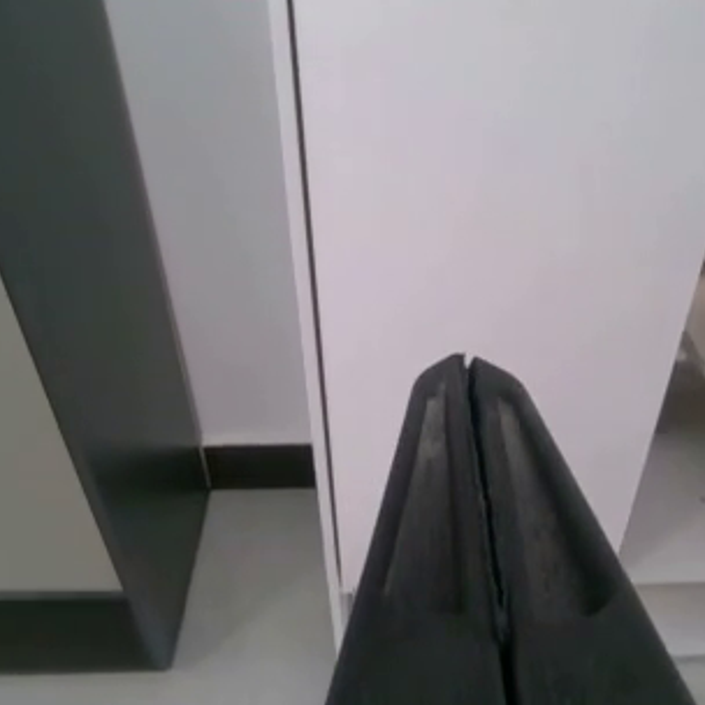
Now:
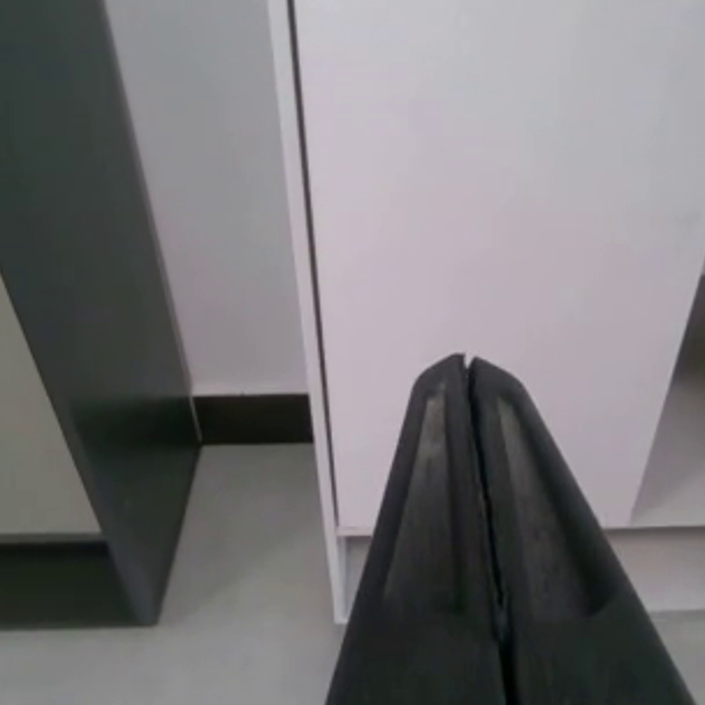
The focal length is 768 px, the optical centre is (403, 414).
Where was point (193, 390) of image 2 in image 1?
[203, 441]
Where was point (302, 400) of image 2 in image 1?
[306, 446]
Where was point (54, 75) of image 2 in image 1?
[84, 183]
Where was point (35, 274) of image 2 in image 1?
[69, 370]
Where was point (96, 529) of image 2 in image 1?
[117, 587]
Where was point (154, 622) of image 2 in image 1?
[168, 667]
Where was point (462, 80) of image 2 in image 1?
[456, 219]
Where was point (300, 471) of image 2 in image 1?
[303, 516]
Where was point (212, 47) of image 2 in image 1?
[225, 139]
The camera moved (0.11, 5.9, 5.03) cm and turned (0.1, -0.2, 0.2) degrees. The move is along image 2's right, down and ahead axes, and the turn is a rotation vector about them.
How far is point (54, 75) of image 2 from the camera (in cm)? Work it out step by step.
Match in image 1: (84, 183)
Lens distortion: small
With the camera's turn undone = (84, 183) rotated by (-0.1, 0.2, -0.2) degrees = (87, 186)
Disparity in y = 186 - 75 = 111 px
Pixels from centre = 186 - 414 = -228 px
Depth = (focal length * move down - pixels from centre * move ahead) / disparity = (768 * 5.9 - (-228) * 5.03) / 111 = (4531.2 - (-1146.84)) / 111 = 5678.04 / 111 = 51.2 cm
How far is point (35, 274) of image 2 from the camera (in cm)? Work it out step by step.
Match in image 1: (69, 370)
Lens distortion: small
With the camera's turn undone = (69, 370) rotated by (-0.1, 0.2, -0.2) degrees = (72, 373)
Disparity in y = 373 - 274 = 99 px
Pixels from centre = 373 - 414 = -41 px
Depth = (focal length * move down - pixels from centre * move ahead) / disparity = (768 * 5.9 - (-41) * 5.03) / 99 = (4531.2 - (-206.23)) / 99 = 4737.43 / 99 = 47.9 cm
